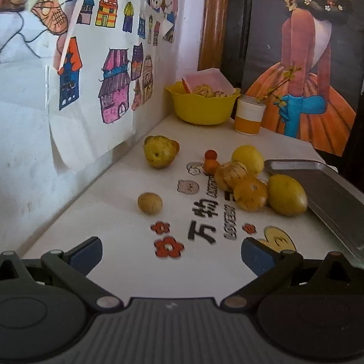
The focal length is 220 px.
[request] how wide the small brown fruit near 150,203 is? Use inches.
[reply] 1.2 in
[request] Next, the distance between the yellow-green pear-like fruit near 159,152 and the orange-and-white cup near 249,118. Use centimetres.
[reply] 35.7 cm
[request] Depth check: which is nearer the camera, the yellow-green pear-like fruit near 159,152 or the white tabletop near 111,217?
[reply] The white tabletop
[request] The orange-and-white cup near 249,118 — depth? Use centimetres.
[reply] 56.1 cm
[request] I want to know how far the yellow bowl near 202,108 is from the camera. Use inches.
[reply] 21.4 in
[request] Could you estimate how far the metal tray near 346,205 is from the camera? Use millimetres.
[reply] 315 mm
